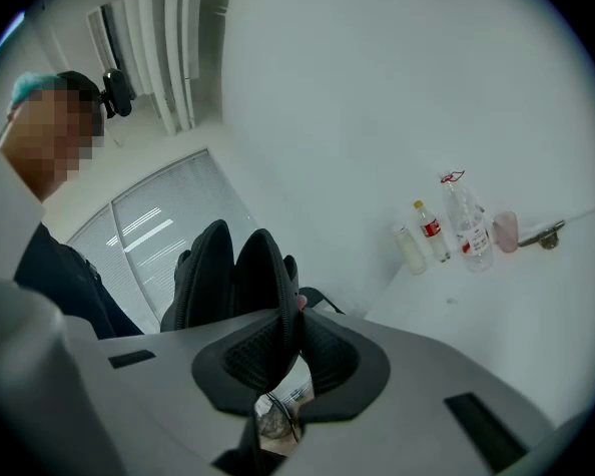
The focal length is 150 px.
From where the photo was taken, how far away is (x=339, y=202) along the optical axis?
2.418 ft

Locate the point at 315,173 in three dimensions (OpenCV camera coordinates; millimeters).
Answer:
(93, -339, 762)

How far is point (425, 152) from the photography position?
13.40 inches

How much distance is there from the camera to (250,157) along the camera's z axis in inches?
47.84

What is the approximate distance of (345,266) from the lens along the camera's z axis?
942 millimetres

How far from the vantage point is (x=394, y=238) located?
0.511 meters

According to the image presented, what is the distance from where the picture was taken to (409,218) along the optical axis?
0.498 metres

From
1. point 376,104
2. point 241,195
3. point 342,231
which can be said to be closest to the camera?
point 376,104

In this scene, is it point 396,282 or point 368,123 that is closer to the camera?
point 368,123

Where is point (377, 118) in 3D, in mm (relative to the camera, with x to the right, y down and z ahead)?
(266, -394, 390)

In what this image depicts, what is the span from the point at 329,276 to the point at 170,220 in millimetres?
1393

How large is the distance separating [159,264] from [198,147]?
1.159m

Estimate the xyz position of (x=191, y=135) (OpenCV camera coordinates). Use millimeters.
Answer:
(-1121, -1082, 1225)

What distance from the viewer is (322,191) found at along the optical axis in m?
0.789

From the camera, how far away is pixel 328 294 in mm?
1237

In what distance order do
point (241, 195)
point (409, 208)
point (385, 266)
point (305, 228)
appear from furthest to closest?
point (241, 195) → point (305, 228) → point (385, 266) → point (409, 208)

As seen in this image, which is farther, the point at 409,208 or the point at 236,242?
the point at 236,242

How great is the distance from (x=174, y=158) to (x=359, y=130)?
1614 mm

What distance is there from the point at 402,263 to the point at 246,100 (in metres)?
1.418

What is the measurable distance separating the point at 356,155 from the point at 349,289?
86.7 cm

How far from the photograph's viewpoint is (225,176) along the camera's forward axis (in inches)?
49.98

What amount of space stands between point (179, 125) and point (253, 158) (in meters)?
1.077
